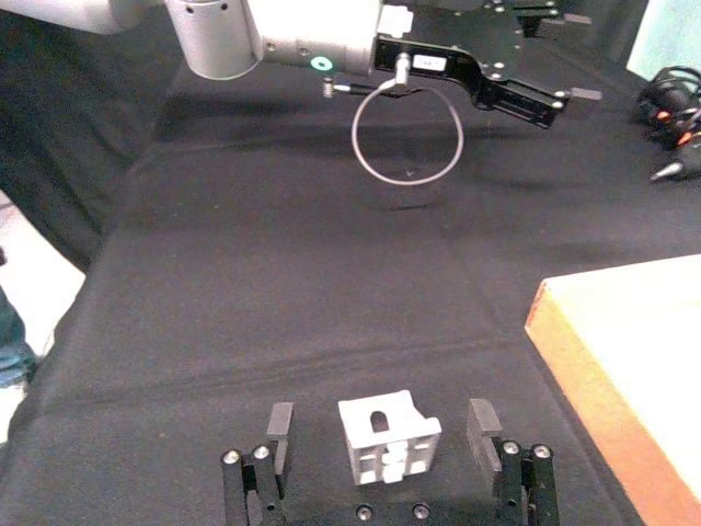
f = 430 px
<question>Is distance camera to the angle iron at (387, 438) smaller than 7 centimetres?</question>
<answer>No.</answer>
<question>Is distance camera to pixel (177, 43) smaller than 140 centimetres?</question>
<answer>Yes.</answer>
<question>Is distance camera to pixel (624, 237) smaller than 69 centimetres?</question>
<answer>Yes.</answer>
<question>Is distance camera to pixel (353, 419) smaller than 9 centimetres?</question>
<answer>No.</answer>
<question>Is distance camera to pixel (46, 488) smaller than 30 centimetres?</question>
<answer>Yes.</answer>
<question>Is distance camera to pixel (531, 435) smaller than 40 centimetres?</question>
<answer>Yes.</answer>
